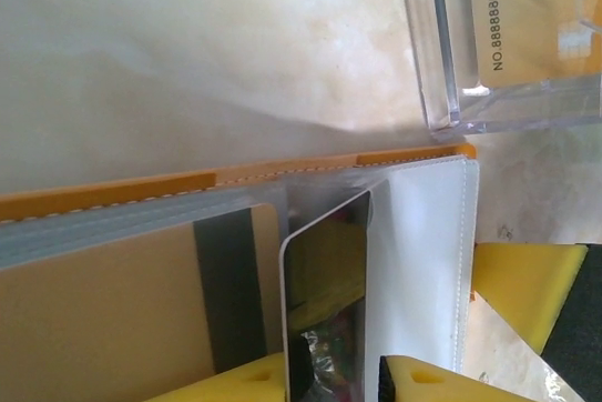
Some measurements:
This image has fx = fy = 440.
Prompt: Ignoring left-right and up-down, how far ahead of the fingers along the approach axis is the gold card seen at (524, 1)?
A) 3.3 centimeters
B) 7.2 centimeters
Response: B) 7.2 centimeters

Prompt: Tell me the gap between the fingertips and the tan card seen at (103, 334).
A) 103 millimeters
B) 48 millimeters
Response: B) 48 millimeters

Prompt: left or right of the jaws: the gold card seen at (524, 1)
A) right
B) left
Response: A) right

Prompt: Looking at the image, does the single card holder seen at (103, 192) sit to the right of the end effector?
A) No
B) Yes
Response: A) No

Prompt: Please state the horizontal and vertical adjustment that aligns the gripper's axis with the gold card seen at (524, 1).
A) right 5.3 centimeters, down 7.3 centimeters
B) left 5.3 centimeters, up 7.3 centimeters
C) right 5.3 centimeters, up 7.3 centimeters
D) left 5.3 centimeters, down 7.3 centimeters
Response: C) right 5.3 centimeters, up 7.3 centimeters

